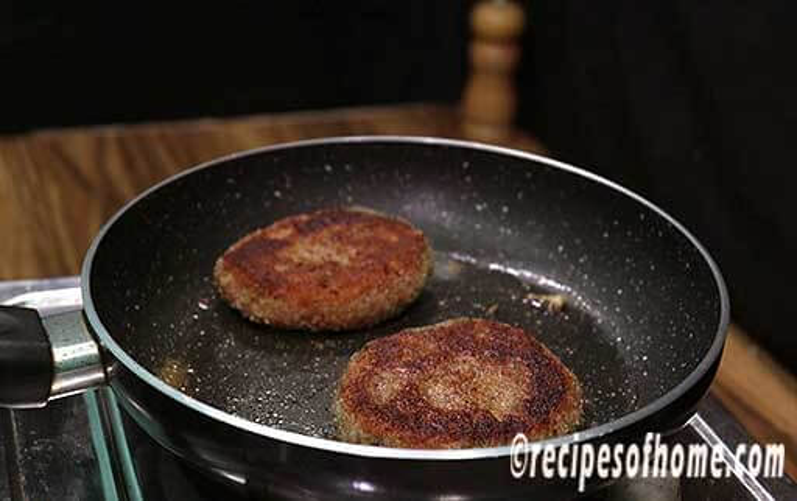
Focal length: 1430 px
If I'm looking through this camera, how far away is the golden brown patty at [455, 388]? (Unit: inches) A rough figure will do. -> 21 in
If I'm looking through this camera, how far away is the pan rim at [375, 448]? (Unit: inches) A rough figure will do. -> 18 in
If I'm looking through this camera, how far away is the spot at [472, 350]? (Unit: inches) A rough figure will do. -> 22 in
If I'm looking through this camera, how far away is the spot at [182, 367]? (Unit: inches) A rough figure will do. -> 23 in
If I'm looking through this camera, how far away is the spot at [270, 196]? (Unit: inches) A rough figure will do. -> 27 in
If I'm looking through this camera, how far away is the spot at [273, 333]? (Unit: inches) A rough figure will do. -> 24 in
